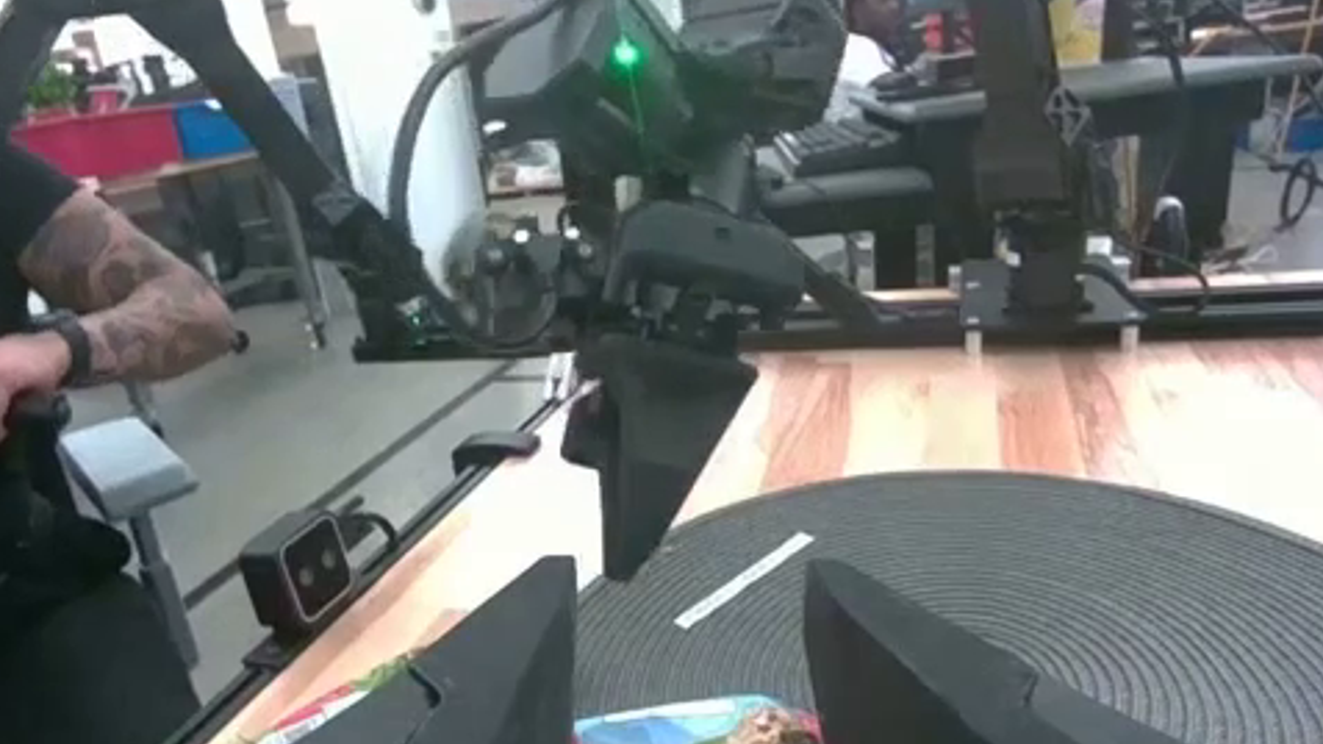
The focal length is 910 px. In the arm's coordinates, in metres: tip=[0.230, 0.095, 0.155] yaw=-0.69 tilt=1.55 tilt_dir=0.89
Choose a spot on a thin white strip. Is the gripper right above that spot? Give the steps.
Thin white strip: at (775, 559)
Going straight down, the gripper lands: below the picture
Offset right in the picture ~ 0.054 m
Offset up in the picture ~ 0.304 m
Picture right, in the arm's axes = (cos(yaw), sin(yaw)) = (cos(-0.69), sin(-0.69)) = (0.771, -0.637)
Picture up, in the arm's axes = (-sin(yaw), cos(yaw)) = (0.637, 0.771)
Move = offset right * picture right + offset up * picture up = 0.054 * (0.771, -0.637) + 0.304 * (0.637, 0.771) = (0.235, 0.200) m
New position = tip + move = (0.230, 0.095) + (0.235, 0.200) = (0.465, 0.295) m
Length of the move = sqrt(0.235**2 + 0.200**2) = 0.309 m
Lined up (within 0.02 m)? 0.309 >= 0.02, so no
